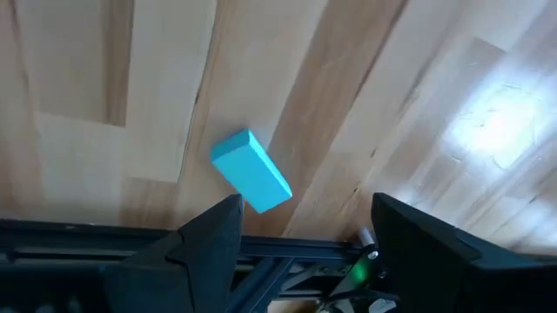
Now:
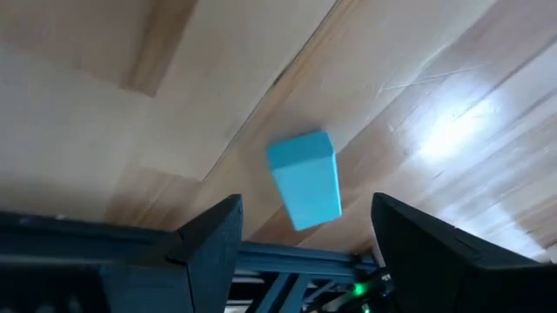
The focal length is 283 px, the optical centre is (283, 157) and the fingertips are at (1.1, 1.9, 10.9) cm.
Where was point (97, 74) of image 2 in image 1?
[81, 115]
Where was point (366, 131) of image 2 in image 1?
[282, 124]
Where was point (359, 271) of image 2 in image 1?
[349, 255]
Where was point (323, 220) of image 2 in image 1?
[278, 202]
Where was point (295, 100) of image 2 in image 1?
[216, 110]
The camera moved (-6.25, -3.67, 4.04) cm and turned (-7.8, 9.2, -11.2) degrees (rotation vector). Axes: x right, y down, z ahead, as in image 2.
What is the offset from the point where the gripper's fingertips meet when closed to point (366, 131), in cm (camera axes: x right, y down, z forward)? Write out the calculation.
Same point in image 1: (282, 124)
Lens distortion: small
With the camera's turn undone = (282, 124) rotated by (7.8, -9.2, 11.2) degrees = (246, 80)
Parallax in x = 246 - 366 = -120 px
Pixels from centre = 246 - 283 = -37 px
Depth = (focal length * move right - pixels from centre * move ahead) / parallax = (283 * (-6.25) - (-37) * 4.04) / (-120) = (-1768.75 - (-149.48)) / (-120) = -1619.27 / (-120) = 13.5 cm
Right of the camera = (x - centre x) * depth / focal length = (366 - 283) * 13.5 / 283 = 4.0 cm
Down from the camera = (y - centre y) * depth / focal length = (131 - 157) * 13.5 / 283 = -1.2 cm
From the fingertips = (right, down, depth) - fingertips = (4.0, -1.2, 13.5) - (1.1, 1.9, 10.9) = (2.9, -3.1, 2.6) cm
Between the fingers? no
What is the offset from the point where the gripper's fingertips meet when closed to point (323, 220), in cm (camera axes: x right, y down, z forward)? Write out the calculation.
Same point in image 1: (278, 202)
Lens distortion: small
With the camera's turn undone = (278, 202) rotated by (7.8, -9.2, 11.2) degrees = (228, 157)
Parallax in x = 228 - 323 = -95 px
Pixels from centre = 228 - 283 = -55 px
Depth = (focal length * move right - pixels from centre * move ahead) / parallax = (283 * (-6.25) - (-55) * 4.04) / (-95) = (-1768.75 - (-222.2)) / (-95) = -1546.55 / (-95) = 16.3 cm
Right of the camera = (x - centre x) * depth / focal length = (323 - 283) * 16.3 / 283 = 2.3 cm
Down from the camera = (y - centre y) * depth / focal length = (220 - 157) * 16.3 / 283 = 3.6 cm
From the fingertips = (right, down, depth) - fingertips = (2.3, 3.6, 16.3) - (1.1, 1.9, 10.9) = (1.2, 1.7, 5.4) cm
Between the fingers? no
